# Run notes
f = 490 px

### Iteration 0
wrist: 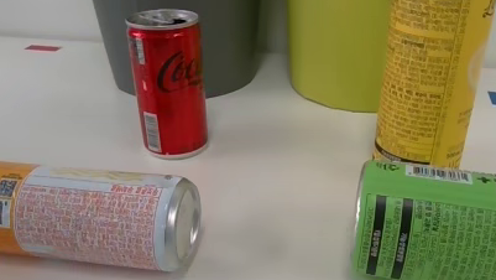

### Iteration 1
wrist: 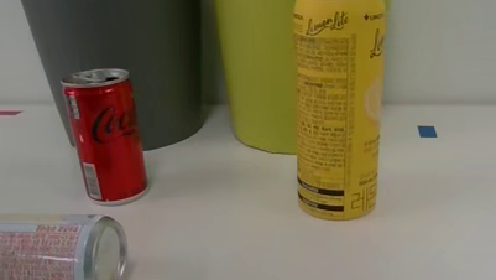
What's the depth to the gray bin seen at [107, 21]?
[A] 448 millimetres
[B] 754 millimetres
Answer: A
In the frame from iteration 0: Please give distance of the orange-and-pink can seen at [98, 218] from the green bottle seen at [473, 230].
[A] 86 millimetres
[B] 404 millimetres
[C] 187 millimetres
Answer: C
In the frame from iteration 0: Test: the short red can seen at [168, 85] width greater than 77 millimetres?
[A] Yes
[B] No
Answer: B
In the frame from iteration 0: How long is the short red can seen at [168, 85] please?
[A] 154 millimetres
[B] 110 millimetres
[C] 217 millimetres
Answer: B
